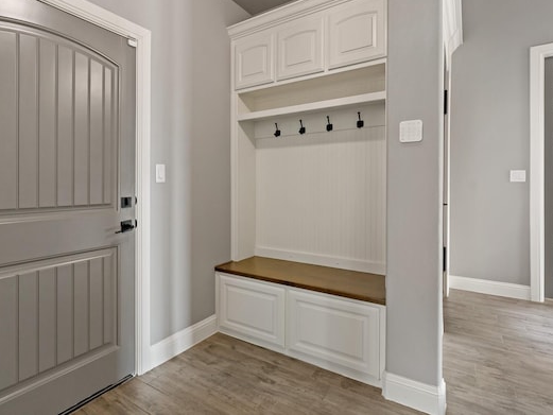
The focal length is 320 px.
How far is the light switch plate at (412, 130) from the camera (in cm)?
166.0
